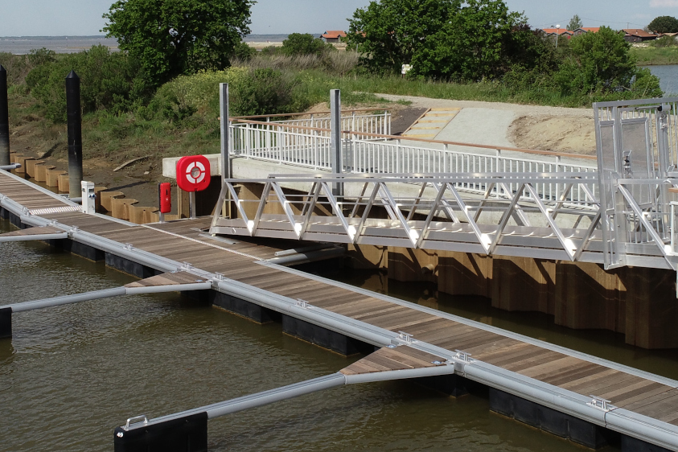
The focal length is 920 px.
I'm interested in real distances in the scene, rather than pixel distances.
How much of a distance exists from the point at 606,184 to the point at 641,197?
21.7 inches

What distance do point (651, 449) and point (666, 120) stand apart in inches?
168

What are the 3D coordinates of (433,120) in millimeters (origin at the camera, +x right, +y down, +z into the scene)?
(2606, -2939, 25232)

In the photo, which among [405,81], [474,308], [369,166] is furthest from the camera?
[405,81]

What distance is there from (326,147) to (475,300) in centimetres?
499

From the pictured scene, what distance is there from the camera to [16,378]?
11.9m

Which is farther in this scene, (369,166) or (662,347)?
(369,166)

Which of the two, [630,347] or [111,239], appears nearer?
[630,347]

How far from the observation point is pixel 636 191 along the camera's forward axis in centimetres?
1070

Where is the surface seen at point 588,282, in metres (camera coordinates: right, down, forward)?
(3.48, 0.77, 12.95)

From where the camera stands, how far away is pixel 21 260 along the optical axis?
18.6 metres

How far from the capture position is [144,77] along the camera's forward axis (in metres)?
37.2

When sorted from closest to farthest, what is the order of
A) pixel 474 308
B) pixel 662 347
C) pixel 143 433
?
pixel 143 433
pixel 662 347
pixel 474 308

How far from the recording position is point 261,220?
54.7ft

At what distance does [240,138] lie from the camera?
20520 millimetres

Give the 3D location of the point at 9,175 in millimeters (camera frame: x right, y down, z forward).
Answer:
(-9779, -1530, 27471)

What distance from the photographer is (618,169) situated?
412 inches

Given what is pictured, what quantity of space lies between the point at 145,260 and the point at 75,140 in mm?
9014

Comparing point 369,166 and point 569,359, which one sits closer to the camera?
point 569,359

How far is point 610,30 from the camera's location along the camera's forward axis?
3624cm

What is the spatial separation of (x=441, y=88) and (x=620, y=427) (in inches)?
989

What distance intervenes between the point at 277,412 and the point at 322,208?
7923 millimetres

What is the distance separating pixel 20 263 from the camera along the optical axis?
18.3 metres
